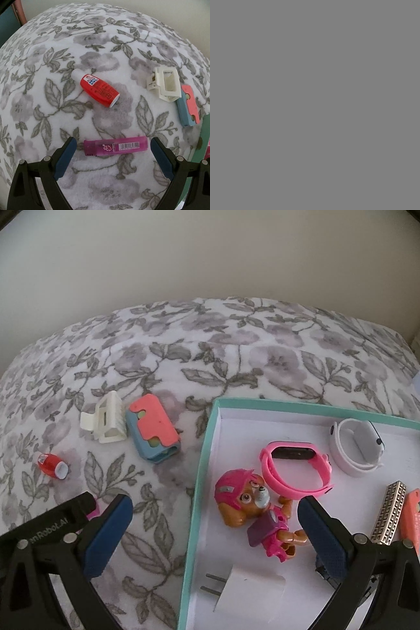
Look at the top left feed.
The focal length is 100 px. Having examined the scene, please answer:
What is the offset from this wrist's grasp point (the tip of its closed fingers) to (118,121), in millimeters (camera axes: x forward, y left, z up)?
(1, -8, 20)

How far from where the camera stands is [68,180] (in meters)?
0.103

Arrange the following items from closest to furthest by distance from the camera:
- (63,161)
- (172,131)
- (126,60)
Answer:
(63,161) < (172,131) < (126,60)

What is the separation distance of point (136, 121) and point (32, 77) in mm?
201

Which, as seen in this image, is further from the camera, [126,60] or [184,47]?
[184,47]

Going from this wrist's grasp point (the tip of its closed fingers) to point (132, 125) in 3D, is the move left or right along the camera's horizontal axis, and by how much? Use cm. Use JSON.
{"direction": "right", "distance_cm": 2.7}

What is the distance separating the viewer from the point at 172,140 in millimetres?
120

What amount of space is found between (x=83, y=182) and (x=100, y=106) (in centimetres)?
11.0

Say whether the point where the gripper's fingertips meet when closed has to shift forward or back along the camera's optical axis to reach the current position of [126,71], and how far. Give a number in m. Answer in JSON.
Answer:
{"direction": "forward", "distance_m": 0.024}

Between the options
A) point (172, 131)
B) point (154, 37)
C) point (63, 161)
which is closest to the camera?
point (63, 161)

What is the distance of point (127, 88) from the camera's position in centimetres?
14.3

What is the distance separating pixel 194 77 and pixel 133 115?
18.7 cm

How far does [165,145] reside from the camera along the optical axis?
11.8cm

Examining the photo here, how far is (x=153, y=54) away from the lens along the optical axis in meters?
0.166

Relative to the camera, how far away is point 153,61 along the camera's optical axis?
161 mm

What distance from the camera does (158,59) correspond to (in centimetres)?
16.2

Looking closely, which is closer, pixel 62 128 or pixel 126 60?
pixel 62 128

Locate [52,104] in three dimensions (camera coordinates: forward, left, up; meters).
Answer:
(0.135, 0.079, 0.002)

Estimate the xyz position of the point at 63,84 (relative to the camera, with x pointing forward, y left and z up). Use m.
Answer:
(0.144, 0.065, 0.033)

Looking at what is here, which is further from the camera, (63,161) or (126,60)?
(126,60)

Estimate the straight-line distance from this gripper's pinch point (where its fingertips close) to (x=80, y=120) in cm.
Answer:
4.8

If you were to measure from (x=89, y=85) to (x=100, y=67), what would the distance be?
0.049 m

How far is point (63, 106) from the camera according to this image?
0.440 ft

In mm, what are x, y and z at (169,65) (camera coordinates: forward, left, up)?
(158, -128, 82)

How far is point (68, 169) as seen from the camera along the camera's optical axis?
10.9cm

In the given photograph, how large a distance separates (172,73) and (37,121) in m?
0.222

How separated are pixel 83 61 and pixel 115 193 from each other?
8.35 inches
